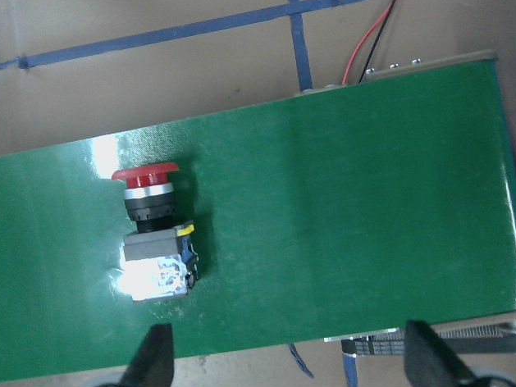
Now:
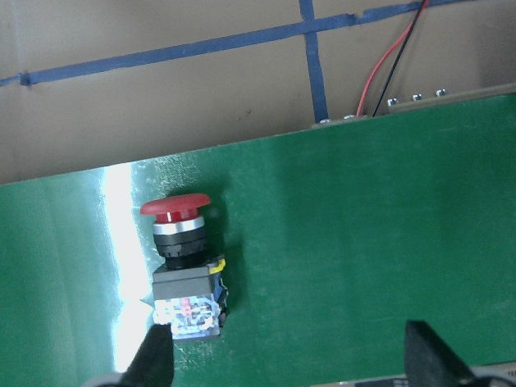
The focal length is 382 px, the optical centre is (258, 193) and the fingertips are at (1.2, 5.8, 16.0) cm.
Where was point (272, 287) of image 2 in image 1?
[239, 253]
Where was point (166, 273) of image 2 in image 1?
[136, 236]
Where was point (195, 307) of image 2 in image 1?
[164, 267]
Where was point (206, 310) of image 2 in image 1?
[174, 270]
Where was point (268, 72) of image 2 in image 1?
[255, 52]
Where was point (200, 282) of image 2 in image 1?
[168, 243]
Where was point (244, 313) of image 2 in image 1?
[214, 278]
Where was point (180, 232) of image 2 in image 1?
[148, 196]
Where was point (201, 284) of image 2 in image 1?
[169, 245]
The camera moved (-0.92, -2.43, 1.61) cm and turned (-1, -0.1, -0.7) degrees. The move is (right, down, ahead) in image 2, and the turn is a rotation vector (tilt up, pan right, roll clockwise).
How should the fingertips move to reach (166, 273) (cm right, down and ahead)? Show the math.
In image 1: (136, 236)
Lens distortion: small
With the camera's turn undone = (136, 236) rotated by (1, 0.1, 0.7) degrees = (136, 228)
Disparity in y = 228 - 273 = -45 px
Pixels from centre = 228 - 193 = 35 px
Depth = (focal length * move down - pixels from centre * move ahead) / disparity = (382 * (-2.43) - 35 * 1.61) / (-45) = (-928.26 - 56.35) / (-45) = -984.61 / (-45) = 21.9 cm
Right of the camera = (x - centre x) * depth / focal length = (166 - 258) * 21.9 / 382 = -5.3 cm
Down from the camera = (y - centre y) * depth / focal length = (273 - 193) * 21.9 / 382 = 4.6 cm
Offset = (right, down, depth) - fingertips = (-5.3, 4.6, 21.9) - (1.2, 5.8, 16.0) = (-6.5, -1.2, 5.9) cm
Is that point where the fingertips would close? no
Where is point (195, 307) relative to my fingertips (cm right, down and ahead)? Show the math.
In image 1: (164, 267)
Lens distortion: small
With the camera's turn undone = (164, 267) rotated by (1, 0.1, 0.7) degrees = (164, 259)
Disparity in y = 259 - 307 = -48 px
Pixels from centre = 259 - 193 = 66 px
Depth = (focal length * move down - pixels from centre * move ahead) / disparity = (382 * (-2.43) - 66 * 1.61) / (-48) = (-928.26 - 106.26) / (-48) = -1034.52 / (-48) = 21.6 cm
Right of the camera = (x - centre x) * depth / focal length = (195 - 258) * 21.6 / 382 = -3.6 cm
Down from the camera = (y - centre y) * depth / focal length = (307 - 193) * 21.6 / 382 = 6.4 cm
Offset = (right, down, depth) - fingertips = (-3.6, 6.4, 21.6) - (1.2, 5.8, 16.0) = (-4.8, 0.6, 5.6) cm
Is that point where the fingertips would close? no
